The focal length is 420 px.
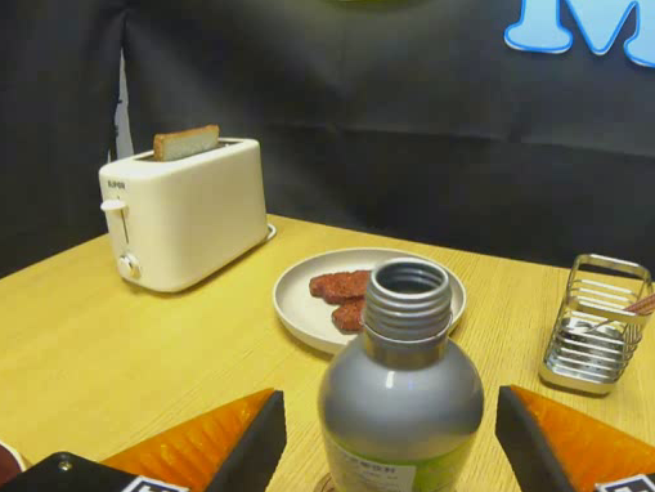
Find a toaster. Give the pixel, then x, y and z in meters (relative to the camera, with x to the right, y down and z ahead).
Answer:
[184,215], at (-0.167, -0.038, 0.470)

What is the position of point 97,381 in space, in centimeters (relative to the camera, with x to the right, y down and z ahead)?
(-22.0, 14.3, 33.1)

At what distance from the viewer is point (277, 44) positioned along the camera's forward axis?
2.292 feet

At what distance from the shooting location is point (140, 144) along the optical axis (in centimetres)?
99.4

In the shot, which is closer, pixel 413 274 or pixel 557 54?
pixel 413 274

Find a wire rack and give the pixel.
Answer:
[593,341]

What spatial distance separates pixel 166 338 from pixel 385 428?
0.332m

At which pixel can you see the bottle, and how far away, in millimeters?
(402, 402), 117 millimeters

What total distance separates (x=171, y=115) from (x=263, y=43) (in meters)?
0.318

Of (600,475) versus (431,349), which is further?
(431,349)

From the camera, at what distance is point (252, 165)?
557 millimetres

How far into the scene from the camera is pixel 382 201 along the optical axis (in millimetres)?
700

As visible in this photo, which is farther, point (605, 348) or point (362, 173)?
point (362, 173)

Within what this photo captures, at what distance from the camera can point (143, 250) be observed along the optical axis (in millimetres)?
461

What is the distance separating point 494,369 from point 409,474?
21.8 centimetres

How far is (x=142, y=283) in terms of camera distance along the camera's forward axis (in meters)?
0.477

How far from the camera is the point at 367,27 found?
607 mm

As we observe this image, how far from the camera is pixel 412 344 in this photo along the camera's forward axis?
0.382 ft

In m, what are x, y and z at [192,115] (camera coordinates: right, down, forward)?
(-0.311, -0.325, 0.866)

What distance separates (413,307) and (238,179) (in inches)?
18.33
